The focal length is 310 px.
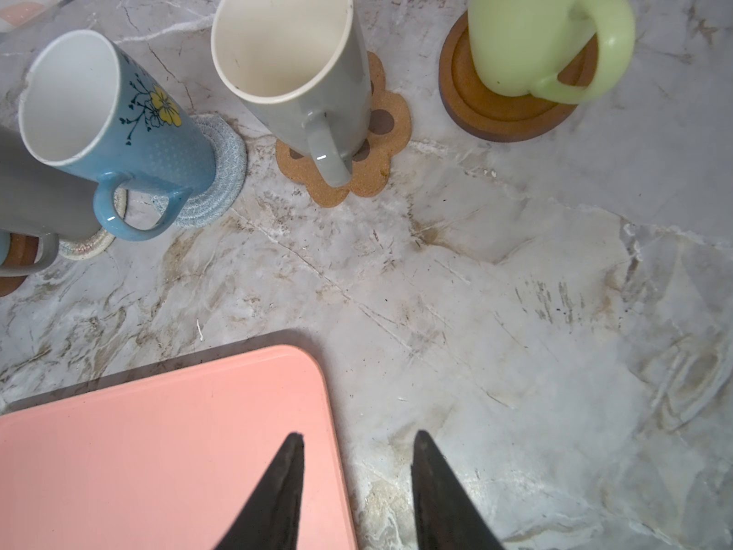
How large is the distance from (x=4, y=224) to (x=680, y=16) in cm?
53.3

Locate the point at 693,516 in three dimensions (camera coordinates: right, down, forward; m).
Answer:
(0.197, 0.136, 0.192)

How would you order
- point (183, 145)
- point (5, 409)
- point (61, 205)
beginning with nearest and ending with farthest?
point (183, 145) < point (61, 205) < point (5, 409)

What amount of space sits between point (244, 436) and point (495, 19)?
1.047ft

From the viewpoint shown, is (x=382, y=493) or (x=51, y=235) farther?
(x=51, y=235)

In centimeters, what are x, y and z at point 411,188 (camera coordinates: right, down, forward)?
(3.5, -6.5, 24.7)

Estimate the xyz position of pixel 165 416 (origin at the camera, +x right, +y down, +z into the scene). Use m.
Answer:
(-0.181, 0.118, 0.272)

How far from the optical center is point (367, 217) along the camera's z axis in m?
0.253

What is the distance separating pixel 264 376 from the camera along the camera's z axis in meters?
0.256

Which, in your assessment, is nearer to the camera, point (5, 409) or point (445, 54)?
point (445, 54)

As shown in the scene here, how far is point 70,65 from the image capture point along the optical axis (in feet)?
0.655

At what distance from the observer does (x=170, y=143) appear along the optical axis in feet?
0.708

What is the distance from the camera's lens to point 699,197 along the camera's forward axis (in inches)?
8.13

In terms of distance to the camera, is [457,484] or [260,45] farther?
[260,45]

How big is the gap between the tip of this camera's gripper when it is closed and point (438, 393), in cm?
14.9

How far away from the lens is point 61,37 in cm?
19.0

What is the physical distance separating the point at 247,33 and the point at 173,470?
323mm

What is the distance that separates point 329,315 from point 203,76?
259 millimetres

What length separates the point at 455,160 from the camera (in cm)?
24.2

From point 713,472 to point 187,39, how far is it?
0.533 meters

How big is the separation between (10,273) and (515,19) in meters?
0.394

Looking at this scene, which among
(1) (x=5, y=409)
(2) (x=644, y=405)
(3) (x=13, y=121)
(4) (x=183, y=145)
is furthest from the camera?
(3) (x=13, y=121)

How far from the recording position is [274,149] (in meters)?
0.277

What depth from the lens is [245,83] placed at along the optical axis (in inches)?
7.01

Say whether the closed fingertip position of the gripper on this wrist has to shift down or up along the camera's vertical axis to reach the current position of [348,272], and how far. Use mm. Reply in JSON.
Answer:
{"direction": "up", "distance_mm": 51}

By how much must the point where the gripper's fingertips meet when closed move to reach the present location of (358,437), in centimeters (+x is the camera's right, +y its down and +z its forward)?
(-0.3, 6.7, 14.3)

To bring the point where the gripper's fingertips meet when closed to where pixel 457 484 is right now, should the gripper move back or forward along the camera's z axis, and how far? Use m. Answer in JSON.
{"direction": "back", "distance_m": 0.022}
